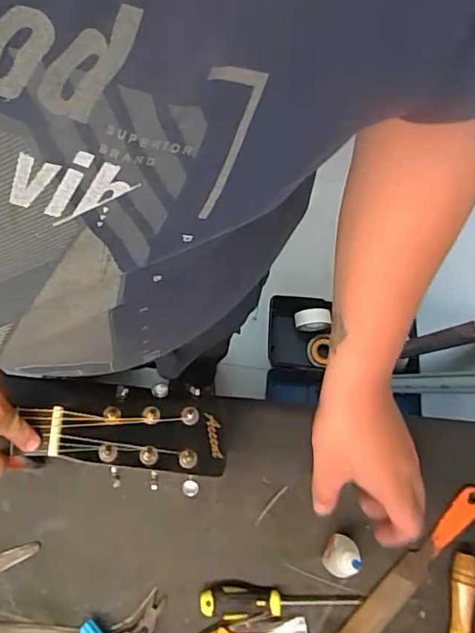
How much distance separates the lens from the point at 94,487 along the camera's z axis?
554 mm

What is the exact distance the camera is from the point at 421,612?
1.776 ft

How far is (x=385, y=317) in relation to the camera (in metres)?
0.42

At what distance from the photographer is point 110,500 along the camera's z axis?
0.55 m

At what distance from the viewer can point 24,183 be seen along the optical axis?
20.2 centimetres

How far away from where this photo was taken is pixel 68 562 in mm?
534

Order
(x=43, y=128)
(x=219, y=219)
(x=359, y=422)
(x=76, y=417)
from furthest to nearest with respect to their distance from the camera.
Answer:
1. (x=76, y=417)
2. (x=359, y=422)
3. (x=219, y=219)
4. (x=43, y=128)

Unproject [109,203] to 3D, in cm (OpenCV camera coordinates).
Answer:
(-5.8, -5.2, 21.2)

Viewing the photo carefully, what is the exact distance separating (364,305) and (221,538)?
29.3 centimetres

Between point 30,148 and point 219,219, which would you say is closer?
point 30,148

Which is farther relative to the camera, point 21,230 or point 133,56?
point 21,230

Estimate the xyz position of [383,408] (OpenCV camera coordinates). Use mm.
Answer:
(120, 72, 452)

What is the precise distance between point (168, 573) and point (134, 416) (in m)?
0.17

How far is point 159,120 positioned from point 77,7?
47 mm

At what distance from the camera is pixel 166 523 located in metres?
0.55

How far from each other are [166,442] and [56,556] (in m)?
0.17

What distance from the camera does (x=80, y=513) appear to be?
54.7 cm

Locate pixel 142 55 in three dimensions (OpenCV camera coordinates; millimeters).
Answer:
(-33, -90, 156)

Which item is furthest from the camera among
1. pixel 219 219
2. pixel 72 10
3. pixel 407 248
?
pixel 407 248

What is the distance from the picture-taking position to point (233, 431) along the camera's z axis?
0.58m

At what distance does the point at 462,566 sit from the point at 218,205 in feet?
1.55

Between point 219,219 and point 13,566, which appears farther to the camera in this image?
point 13,566

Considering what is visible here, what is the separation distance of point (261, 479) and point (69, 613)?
0.739 feet
